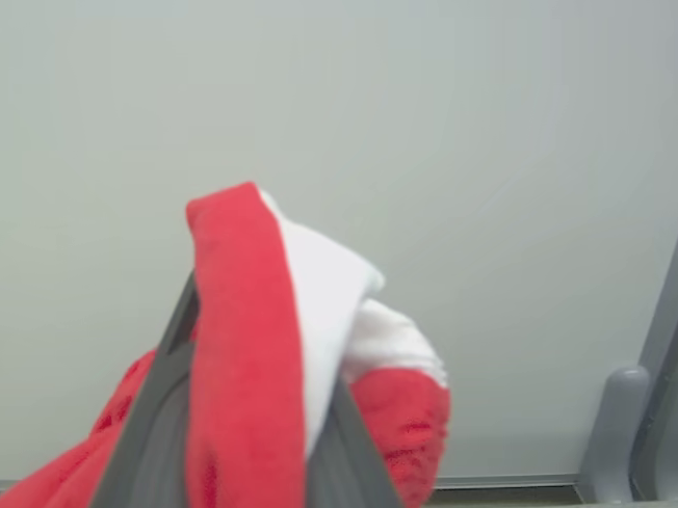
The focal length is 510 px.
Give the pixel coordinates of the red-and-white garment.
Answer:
[224,248]

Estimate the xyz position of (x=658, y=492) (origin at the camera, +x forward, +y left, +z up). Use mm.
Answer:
(631, -358, -271)

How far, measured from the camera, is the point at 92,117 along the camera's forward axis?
1.312 ft

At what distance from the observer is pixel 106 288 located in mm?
482

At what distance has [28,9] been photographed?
0.35 metres

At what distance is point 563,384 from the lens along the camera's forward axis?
1.883ft

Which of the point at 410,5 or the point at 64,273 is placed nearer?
the point at 410,5

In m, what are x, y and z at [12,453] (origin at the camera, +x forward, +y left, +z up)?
(0.592, 0.413, -0.257)

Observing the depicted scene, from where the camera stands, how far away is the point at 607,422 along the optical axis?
58.8cm

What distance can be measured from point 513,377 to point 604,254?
156 millimetres

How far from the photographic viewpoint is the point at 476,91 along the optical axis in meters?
0.42

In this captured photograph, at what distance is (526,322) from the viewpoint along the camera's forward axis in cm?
53.1

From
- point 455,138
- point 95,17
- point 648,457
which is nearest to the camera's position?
point 95,17

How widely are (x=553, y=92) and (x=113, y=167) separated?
1.198 ft

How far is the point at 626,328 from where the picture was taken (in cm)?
54.3

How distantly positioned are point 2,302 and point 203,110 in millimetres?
303

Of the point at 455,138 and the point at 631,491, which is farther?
the point at 631,491

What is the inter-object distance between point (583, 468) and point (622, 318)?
0.21m
